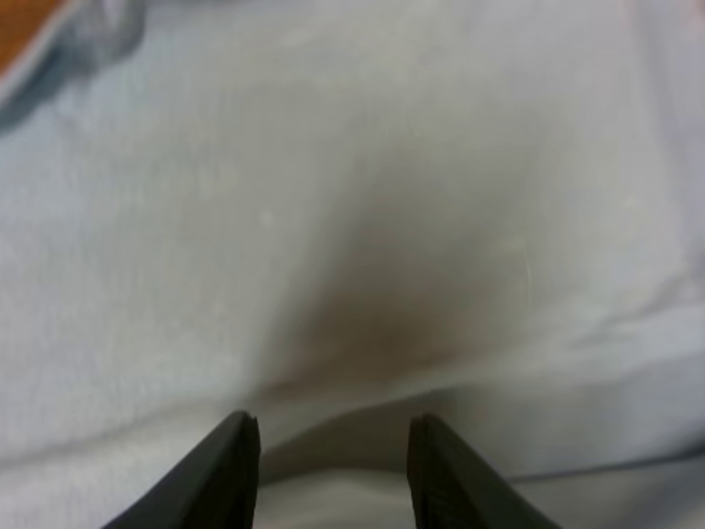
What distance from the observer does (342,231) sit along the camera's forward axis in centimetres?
14.6

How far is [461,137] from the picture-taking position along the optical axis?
5.85 inches

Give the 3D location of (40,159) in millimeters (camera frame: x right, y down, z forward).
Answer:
(-98, -33, 145)

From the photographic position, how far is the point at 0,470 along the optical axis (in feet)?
0.459

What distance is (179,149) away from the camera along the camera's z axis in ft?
0.479

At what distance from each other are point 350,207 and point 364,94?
0.036 m

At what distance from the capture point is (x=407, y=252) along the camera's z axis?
5.76 inches

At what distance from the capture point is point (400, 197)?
0.147m

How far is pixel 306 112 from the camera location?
14.8 centimetres

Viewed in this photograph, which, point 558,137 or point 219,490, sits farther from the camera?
point 558,137

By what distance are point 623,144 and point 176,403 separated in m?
0.158

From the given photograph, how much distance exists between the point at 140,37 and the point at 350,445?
143mm

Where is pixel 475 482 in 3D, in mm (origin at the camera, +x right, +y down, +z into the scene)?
(17, 30, 66)

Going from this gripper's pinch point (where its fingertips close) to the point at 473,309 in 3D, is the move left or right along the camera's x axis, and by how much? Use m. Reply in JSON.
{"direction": "right", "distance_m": 0.041}

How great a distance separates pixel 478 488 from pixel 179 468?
0.136ft

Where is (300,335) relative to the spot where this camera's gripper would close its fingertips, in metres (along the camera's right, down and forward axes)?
(-0.012, -0.013, 0.049)

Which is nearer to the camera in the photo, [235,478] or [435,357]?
[235,478]

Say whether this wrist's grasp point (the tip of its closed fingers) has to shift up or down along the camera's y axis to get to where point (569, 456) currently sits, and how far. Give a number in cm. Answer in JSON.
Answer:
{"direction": "down", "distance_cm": 2.3}

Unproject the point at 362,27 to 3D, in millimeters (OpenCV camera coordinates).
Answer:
(3, -75, 150)

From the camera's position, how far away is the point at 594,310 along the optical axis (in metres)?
0.147

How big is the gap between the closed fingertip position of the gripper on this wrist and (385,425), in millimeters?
52

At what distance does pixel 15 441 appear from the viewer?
140mm

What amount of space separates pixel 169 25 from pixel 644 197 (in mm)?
157

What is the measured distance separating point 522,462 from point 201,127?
5.55 inches

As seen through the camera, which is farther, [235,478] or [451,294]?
[451,294]
